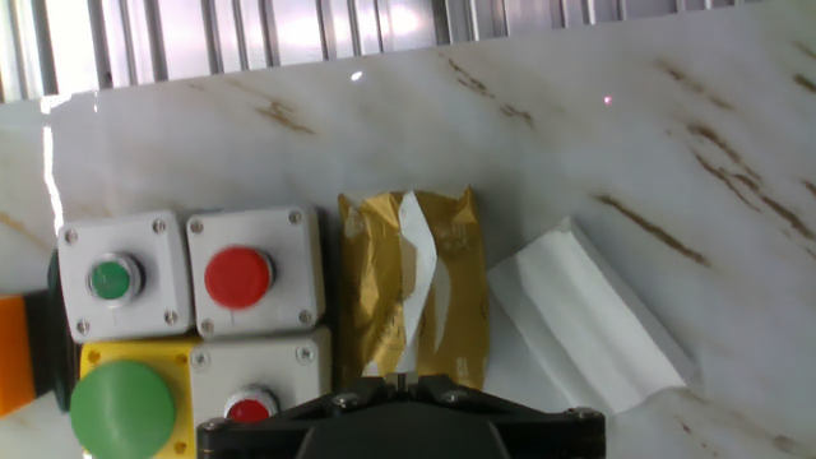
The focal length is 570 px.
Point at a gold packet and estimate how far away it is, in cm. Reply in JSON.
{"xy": [449, 344], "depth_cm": 34.6}
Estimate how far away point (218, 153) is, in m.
0.402
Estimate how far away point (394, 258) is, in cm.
35.6
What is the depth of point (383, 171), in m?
0.399
